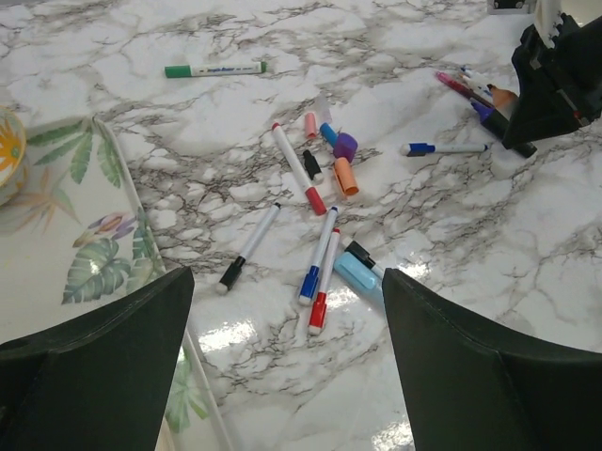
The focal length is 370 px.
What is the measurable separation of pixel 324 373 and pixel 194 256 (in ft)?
0.561

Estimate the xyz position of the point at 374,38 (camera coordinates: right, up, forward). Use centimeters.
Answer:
(10.0, 26.7, 51.1)

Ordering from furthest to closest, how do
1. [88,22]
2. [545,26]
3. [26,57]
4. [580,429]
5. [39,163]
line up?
1. [88,22]
2. [26,57]
3. [39,163]
4. [545,26]
5. [580,429]

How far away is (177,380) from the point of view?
1.058 feet

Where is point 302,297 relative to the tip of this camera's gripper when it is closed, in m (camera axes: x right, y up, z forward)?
(0.005, -0.046, 0.208)

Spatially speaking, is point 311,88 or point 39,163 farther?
point 311,88

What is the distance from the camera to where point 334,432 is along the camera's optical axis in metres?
0.326

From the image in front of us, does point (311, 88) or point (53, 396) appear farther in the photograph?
point (311, 88)

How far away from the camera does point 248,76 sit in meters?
0.462

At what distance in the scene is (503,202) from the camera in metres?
0.435

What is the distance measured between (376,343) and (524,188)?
0.885 ft

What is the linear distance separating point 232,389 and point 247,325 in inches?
2.26

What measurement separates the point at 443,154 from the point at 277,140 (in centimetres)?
20.4

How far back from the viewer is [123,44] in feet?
1.509

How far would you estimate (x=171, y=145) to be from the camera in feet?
1.358

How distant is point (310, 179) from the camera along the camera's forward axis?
1.358 feet

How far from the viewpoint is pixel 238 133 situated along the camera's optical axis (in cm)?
42.9

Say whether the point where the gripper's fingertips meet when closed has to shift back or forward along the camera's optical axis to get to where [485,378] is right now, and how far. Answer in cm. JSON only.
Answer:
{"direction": "back", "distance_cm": 8.2}

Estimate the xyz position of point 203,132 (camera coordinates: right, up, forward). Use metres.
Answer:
(-0.115, 0.112, 0.424)

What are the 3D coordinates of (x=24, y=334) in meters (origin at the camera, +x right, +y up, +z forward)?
(-0.247, -0.092, 0.323)

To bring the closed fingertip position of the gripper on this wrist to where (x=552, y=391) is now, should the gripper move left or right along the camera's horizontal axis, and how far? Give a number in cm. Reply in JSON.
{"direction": "right", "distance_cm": 4.1}

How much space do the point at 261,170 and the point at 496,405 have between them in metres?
0.373

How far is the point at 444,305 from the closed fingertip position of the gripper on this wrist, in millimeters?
66

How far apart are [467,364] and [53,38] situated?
1.885 feet

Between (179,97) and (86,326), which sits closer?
(86,326)

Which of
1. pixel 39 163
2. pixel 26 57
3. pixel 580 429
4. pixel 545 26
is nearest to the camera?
pixel 580 429

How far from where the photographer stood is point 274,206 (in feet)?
1.284
